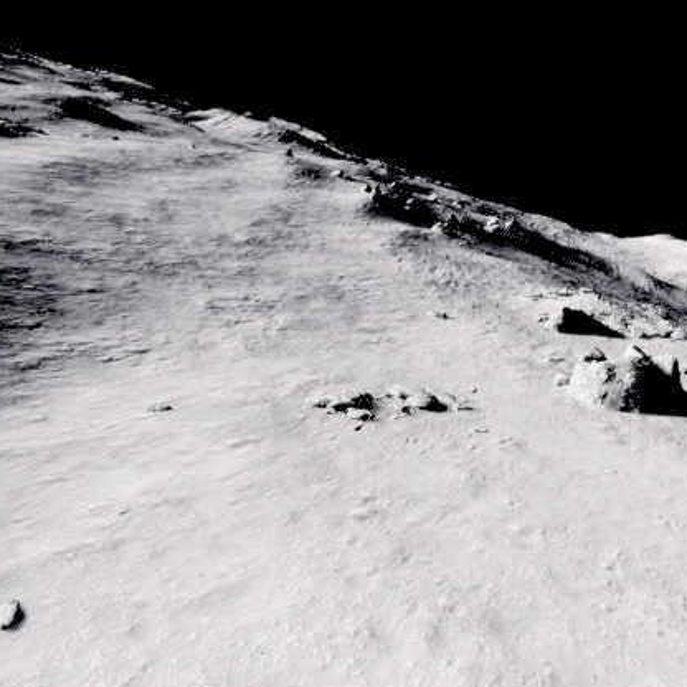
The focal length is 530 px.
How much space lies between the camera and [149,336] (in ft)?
101

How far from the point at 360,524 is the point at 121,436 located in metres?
9.27

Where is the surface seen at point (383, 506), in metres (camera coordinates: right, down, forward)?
(1.05, 4.26, 14.69)

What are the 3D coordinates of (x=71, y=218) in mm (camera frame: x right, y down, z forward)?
(-27898, -12872, 52236)

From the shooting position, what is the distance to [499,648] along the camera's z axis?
9.79 m

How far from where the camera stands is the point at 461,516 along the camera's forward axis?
1427cm

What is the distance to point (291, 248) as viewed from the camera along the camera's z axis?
207 ft

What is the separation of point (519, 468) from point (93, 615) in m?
12.5

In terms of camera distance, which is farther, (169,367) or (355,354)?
(355,354)

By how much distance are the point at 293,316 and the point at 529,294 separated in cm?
2857

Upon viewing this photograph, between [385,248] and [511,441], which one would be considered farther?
[385,248]

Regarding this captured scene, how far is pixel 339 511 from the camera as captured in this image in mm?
14322

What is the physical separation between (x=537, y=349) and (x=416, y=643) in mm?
32566

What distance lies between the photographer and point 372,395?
24.6 metres

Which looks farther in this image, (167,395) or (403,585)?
(167,395)

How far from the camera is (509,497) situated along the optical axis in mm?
15321

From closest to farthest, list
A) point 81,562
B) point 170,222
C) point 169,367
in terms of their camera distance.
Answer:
point 81,562
point 169,367
point 170,222

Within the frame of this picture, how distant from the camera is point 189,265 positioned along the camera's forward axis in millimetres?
48412

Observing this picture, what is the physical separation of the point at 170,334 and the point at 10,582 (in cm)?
2175

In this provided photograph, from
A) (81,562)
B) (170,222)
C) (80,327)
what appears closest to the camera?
(81,562)

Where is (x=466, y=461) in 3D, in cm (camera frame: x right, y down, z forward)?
(395, 373, 1776)

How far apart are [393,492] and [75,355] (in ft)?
58.6

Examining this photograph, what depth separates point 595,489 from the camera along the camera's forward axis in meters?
16.0
